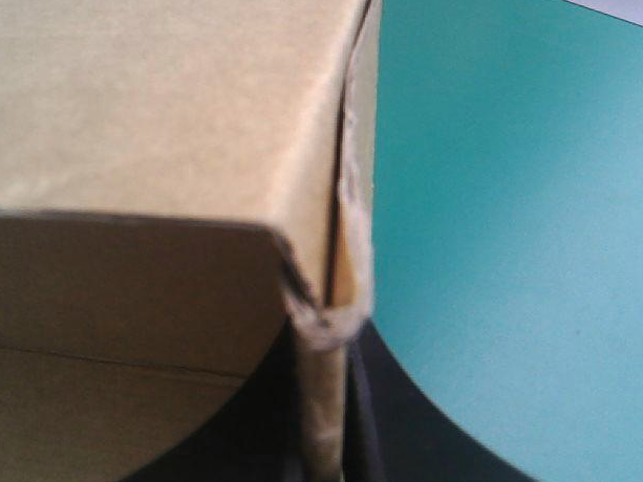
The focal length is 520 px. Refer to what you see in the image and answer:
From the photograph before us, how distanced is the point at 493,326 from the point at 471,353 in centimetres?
1.9

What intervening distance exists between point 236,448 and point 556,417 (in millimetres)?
209

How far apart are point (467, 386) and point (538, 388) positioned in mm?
32

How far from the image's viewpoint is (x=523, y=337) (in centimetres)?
25.7

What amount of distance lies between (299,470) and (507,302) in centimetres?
22.6

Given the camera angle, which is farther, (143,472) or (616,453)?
(616,453)

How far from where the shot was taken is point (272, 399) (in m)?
0.083

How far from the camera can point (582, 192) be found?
0.987 feet

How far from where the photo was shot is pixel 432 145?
0.330 meters

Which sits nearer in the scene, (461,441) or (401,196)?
(461,441)

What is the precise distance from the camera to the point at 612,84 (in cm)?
34.6

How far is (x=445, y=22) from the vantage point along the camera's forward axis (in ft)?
1.302

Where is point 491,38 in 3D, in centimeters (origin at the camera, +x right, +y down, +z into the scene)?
(12.6, -15.1, 38.1)

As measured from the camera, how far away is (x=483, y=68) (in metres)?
0.364

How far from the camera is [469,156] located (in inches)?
12.67

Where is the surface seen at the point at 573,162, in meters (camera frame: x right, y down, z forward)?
(0.152, -0.047, 0.313)

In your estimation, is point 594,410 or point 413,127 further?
point 413,127

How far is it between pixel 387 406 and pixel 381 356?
1.7 centimetres

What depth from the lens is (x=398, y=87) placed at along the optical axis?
36.3 cm

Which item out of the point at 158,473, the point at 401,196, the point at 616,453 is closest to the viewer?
the point at 158,473

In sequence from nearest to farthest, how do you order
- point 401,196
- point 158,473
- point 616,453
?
point 158,473, point 616,453, point 401,196

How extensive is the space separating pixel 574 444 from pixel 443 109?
21.3cm

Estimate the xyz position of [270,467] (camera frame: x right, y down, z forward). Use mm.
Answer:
(-6, 27, 64)
